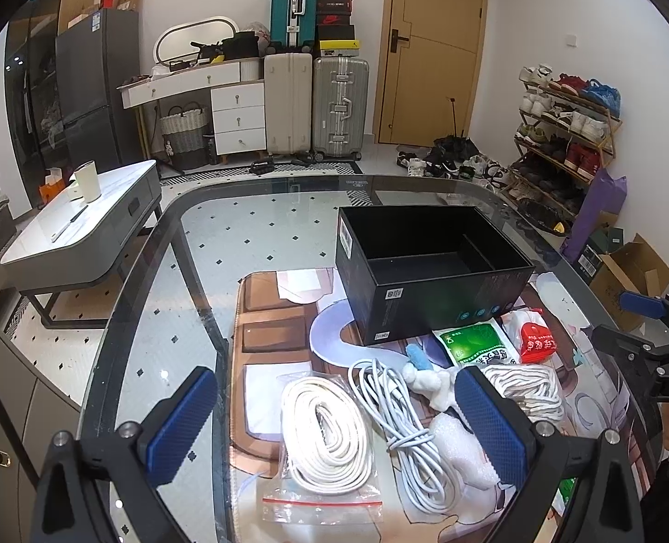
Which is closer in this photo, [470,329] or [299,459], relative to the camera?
[299,459]

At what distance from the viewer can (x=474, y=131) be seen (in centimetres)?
214.1

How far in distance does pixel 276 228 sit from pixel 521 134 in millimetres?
1771

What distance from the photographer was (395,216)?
0.989ft

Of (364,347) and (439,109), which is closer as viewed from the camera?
(364,347)

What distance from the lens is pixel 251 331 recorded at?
249 millimetres

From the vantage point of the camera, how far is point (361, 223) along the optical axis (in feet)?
0.97

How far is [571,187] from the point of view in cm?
115.4

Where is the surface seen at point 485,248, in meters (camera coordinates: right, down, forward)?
(0.180, -0.029, 0.303)

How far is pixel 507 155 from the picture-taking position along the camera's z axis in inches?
70.71

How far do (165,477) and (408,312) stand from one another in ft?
0.67

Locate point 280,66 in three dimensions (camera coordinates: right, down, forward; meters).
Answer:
(-0.328, -1.245, 1.355)

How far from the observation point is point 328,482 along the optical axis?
144 mm

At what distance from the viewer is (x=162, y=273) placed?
33.5 cm

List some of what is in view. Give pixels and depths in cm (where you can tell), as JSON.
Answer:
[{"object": "red balloon-glue pack", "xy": [537, 339], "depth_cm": 22.2}, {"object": "glass table", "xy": [191, 274]}, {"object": "door", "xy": [431, 58], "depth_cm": 174.1}, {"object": "printed mat", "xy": [265, 312], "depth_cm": 26.7}, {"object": "low white table", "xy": [85, 223]}, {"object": "shoe rack", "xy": [564, 132]}]

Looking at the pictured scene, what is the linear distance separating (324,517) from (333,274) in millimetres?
239

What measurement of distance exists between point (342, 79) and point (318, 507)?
1878 mm

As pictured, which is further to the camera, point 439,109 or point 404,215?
point 439,109
